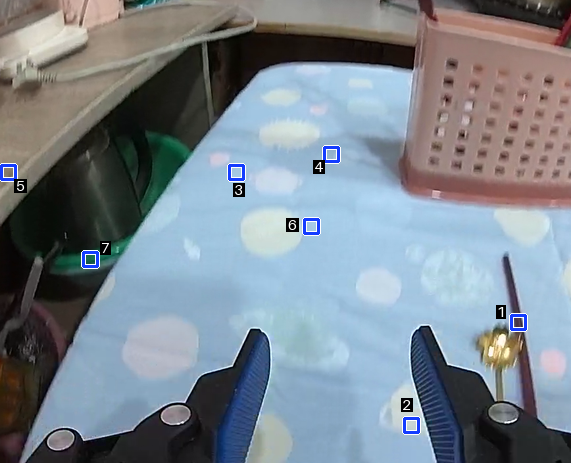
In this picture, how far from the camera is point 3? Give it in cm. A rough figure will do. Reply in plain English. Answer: About 35cm.
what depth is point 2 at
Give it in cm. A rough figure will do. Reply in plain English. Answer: About 19cm.
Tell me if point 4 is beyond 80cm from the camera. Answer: No.
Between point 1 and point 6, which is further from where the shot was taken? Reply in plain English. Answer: Probably point 6.
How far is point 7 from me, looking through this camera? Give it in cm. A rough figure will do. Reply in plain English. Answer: Depth: 50cm.
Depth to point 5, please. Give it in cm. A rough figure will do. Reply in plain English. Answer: 26cm or so.
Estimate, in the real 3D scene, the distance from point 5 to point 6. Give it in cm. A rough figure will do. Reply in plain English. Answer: Around 25cm.
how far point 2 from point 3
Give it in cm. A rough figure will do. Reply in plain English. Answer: Around 25cm.
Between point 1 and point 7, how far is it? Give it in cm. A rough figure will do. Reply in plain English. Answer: approx 50cm
